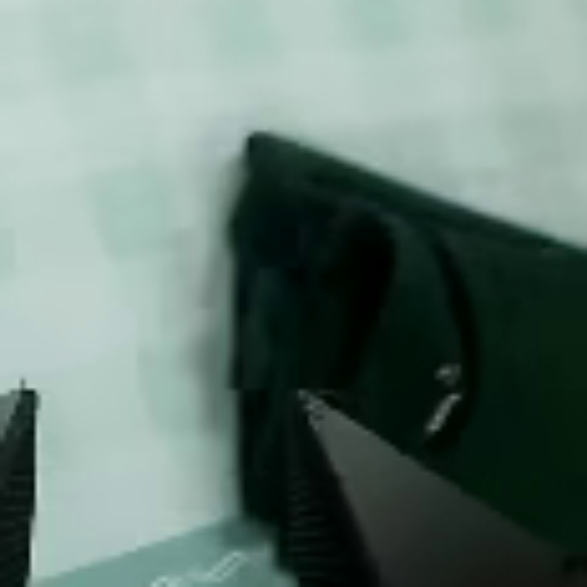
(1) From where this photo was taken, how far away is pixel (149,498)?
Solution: 48.9 cm
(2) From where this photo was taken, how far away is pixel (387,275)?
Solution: 48.6 cm
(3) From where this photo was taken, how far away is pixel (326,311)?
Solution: 49.2 cm
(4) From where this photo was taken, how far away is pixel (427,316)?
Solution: 48.7 cm
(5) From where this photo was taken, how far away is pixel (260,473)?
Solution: 50.2 cm
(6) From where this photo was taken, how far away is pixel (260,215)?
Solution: 51.7 cm
